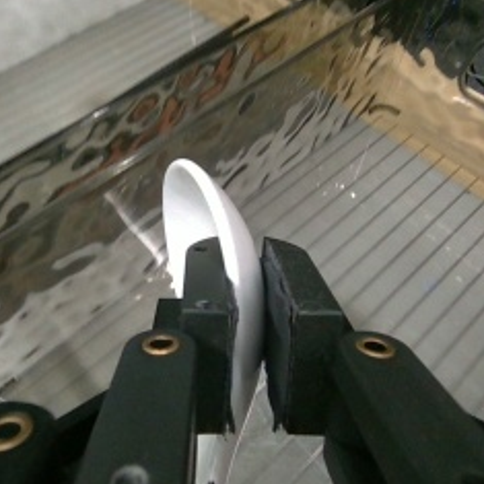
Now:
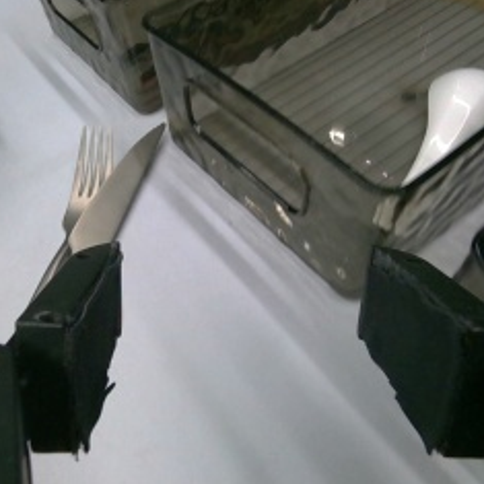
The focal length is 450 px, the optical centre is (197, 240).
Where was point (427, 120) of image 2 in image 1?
hidden
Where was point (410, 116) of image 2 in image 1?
hidden
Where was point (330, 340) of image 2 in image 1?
out of view
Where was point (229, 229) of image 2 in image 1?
out of view
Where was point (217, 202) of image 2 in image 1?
out of view
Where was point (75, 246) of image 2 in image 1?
out of view
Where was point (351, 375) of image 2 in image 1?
out of view
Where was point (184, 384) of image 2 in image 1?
out of view
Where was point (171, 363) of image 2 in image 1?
out of view
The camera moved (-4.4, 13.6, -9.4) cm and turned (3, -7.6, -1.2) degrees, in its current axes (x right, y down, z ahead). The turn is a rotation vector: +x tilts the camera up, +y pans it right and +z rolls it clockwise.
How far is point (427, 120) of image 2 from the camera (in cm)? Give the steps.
Same point in image 1: hidden, so can't triangulate
Estimated depth ≈ 25.8 cm
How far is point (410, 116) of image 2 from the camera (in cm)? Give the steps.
Same point in image 1: hidden, so can't triangulate
Estimated depth ≈ 26.1 cm
